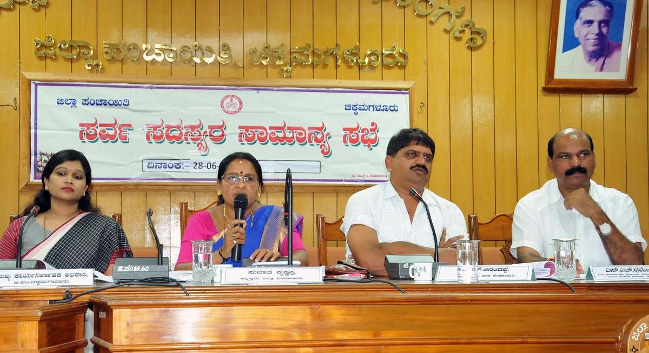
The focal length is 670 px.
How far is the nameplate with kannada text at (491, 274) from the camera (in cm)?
200.2
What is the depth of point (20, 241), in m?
2.109
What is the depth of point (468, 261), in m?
2.037
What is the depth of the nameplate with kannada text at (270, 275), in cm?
189.0
